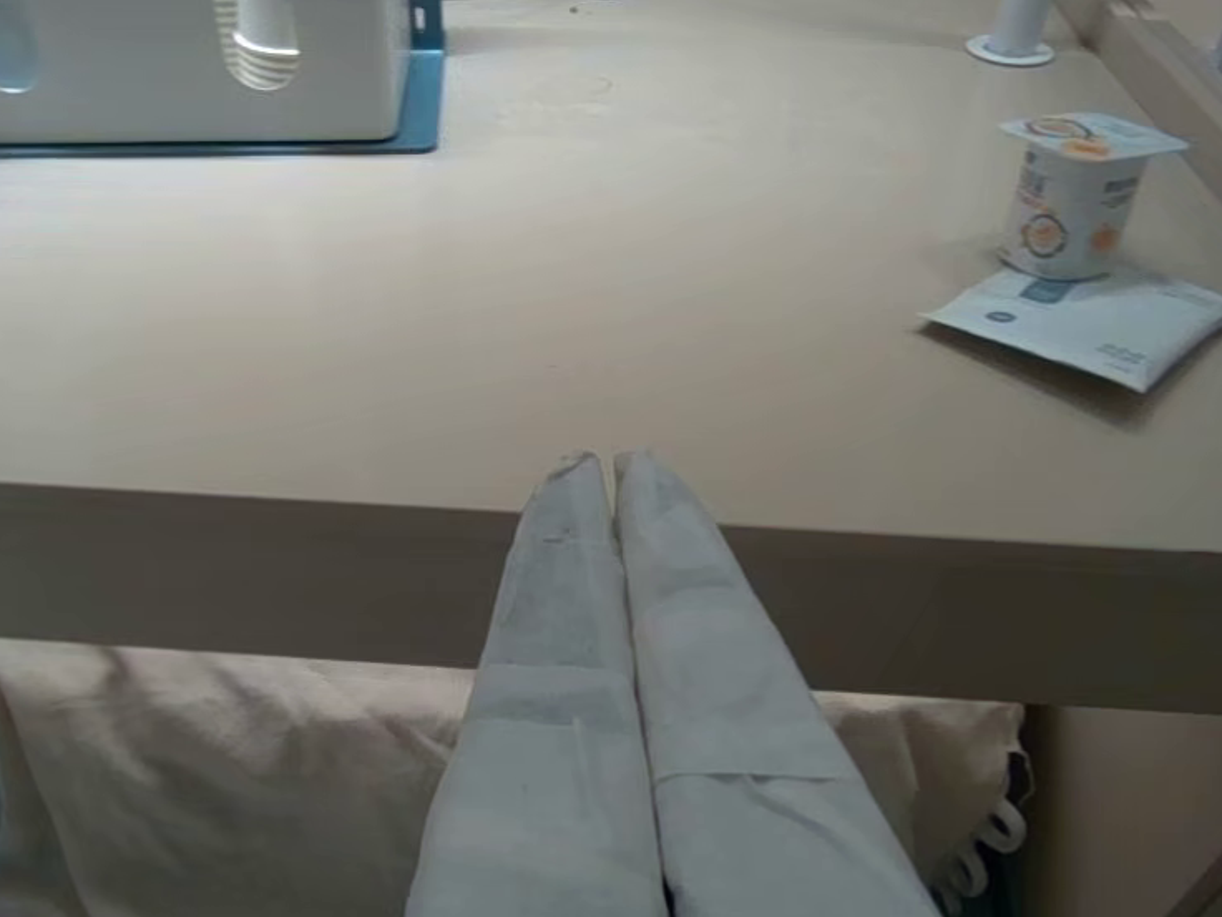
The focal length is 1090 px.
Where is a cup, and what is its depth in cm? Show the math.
Position in the image: (1073, 191)
Edges: (1094, 113), (1094, 276)
Apparent span = 276 - 113 = 163 px
True span ≈ 7.5 cm
Distance = focal length · true span / apparent span = 1090 · 7.5 / 163 = 50.2 cm
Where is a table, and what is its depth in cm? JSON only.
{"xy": [118, 371], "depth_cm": 45.9}
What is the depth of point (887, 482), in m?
0.409
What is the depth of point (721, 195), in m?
0.574
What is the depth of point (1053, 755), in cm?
71.4
